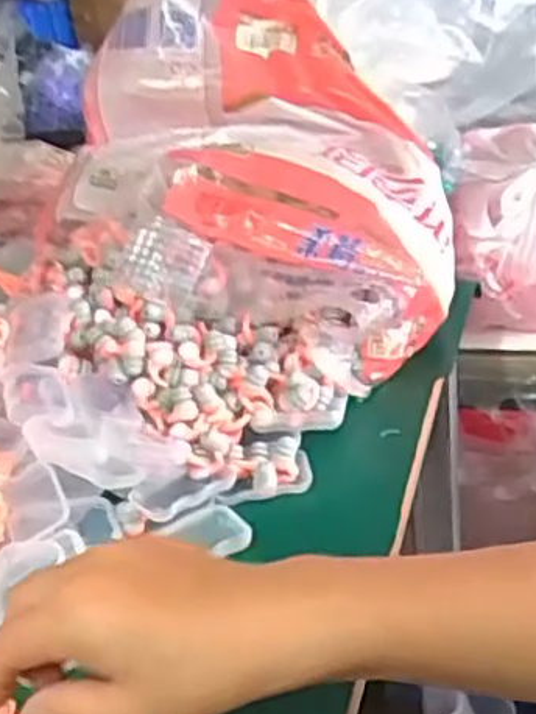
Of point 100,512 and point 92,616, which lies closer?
point 92,616

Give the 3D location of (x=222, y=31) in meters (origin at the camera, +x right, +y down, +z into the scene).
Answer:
(-0.032, -0.232, 0.701)

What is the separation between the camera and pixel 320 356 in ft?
1.948

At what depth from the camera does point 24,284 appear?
628 millimetres

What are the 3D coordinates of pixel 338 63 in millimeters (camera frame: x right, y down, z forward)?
(52, -209, 693)

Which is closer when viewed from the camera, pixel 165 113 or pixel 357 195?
pixel 357 195

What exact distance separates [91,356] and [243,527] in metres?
0.156

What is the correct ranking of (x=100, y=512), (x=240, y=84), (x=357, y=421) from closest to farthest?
1. (x=100, y=512)
2. (x=357, y=421)
3. (x=240, y=84)

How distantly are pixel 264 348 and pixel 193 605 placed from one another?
267 millimetres

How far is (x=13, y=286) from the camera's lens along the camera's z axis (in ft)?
2.128

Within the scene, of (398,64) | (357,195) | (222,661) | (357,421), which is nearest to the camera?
(222,661)

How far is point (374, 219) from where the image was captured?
1.998ft

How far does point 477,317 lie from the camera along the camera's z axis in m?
0.774

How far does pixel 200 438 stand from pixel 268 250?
13.4 cm

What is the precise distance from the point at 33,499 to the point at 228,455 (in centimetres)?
10.8

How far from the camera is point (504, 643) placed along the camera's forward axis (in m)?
0.322

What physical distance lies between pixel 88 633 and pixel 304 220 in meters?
0.339

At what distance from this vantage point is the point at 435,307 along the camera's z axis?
609mm

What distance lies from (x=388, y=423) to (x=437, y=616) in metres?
0.249

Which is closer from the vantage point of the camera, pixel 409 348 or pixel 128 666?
pixel 128 666

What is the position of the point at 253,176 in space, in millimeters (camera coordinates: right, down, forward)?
(-9, -112, 600)

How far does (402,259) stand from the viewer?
0.579 m

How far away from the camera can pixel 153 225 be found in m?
0.587
